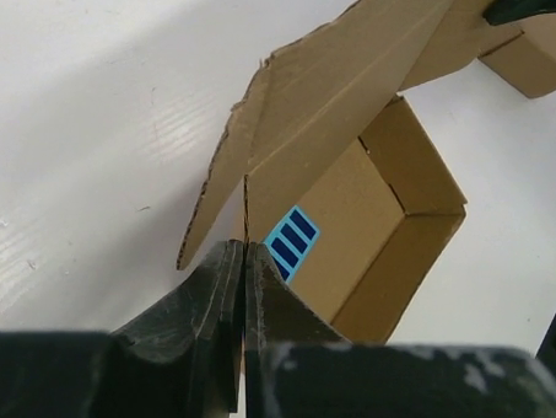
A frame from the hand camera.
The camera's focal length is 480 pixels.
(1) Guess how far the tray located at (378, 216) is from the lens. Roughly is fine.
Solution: Approximately 36 centimeters
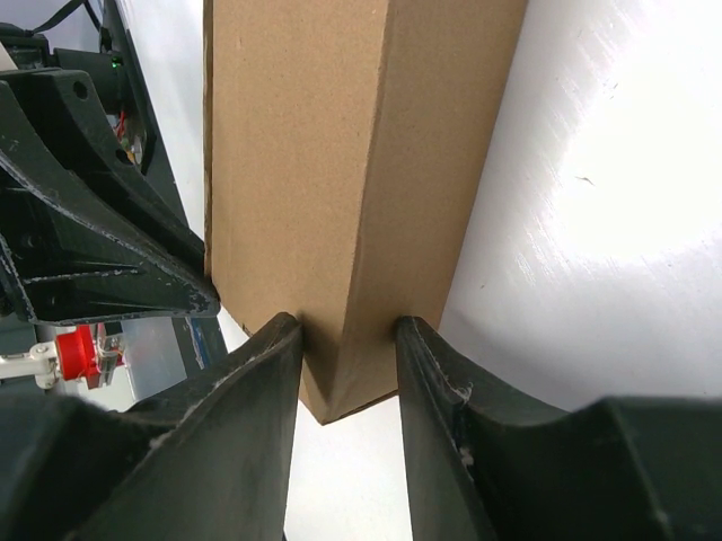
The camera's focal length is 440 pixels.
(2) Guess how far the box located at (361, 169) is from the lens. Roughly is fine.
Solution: Approximately 11 centimeters
